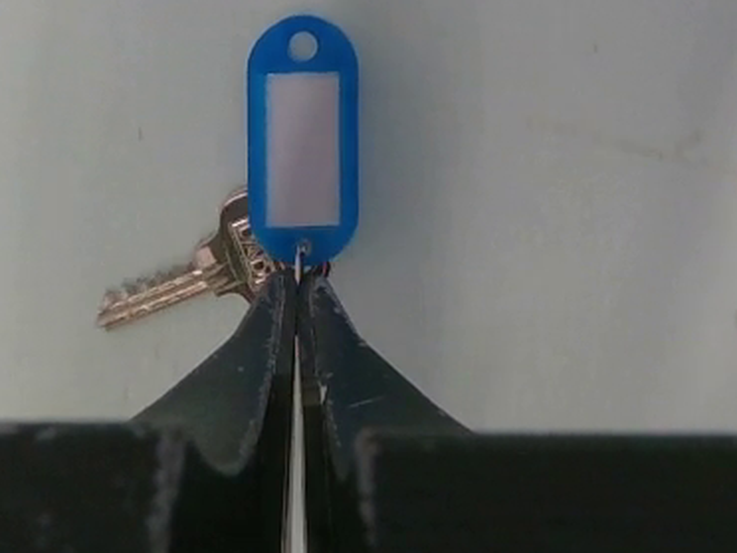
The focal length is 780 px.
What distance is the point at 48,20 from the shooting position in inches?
5.96

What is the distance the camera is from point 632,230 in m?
0.157

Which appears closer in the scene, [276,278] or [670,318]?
[276,278]

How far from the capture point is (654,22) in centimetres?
14.8

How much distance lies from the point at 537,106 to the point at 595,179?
0.060 ft

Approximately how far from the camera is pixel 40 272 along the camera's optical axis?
16.3cm

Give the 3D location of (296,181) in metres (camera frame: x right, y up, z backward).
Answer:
(-0.014, 0.018, -0.145)

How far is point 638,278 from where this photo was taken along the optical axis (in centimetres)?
15.9

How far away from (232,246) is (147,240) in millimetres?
18

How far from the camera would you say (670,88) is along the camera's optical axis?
150 millimetres

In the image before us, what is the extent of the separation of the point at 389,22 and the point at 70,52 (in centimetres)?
6.6

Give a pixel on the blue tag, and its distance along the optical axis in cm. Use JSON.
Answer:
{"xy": [304, 139], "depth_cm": 14.4}

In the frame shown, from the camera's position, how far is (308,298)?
129 mm

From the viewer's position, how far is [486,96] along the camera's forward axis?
152 millimetres

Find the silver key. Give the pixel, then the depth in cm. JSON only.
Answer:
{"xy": [181, 284], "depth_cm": 16.3}

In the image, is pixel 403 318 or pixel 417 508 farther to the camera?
pixel 403 318

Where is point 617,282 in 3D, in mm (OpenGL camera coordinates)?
(49, -1, -159)

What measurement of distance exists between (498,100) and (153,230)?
75 millimetres
